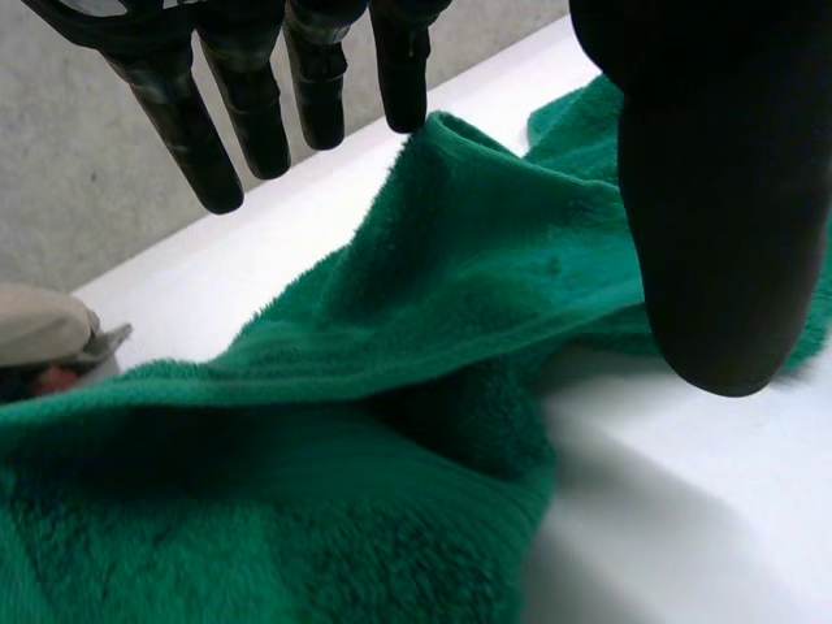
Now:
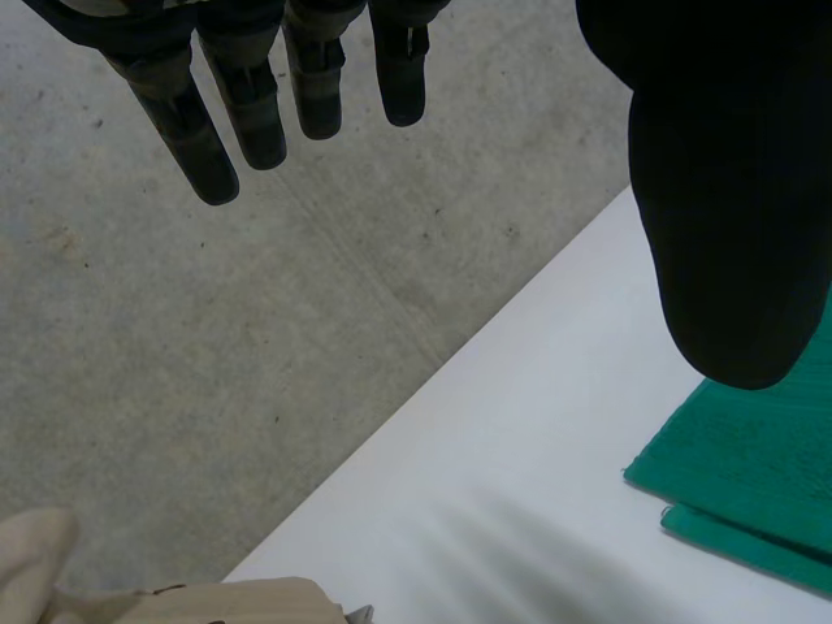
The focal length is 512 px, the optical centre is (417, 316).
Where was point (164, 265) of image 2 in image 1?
out of view
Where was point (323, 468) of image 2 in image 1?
[141, 240]
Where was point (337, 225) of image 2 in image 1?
out of view
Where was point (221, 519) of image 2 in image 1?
[18, 264]
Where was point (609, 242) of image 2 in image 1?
[472, 84]
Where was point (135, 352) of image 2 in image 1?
out of view
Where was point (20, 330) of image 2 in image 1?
out of view
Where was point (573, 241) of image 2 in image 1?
[448, 82]
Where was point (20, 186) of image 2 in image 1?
out of view
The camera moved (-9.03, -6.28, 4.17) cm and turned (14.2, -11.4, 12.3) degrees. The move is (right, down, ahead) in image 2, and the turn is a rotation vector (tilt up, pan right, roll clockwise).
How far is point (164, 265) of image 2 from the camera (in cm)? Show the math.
In image 1: out of view, so can't triangulate
Depth by eye ≈ 59.0 cm
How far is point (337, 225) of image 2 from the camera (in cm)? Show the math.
In image 1: out of view, so can't triangulate
Depth by eye ≈ 66.4 cm
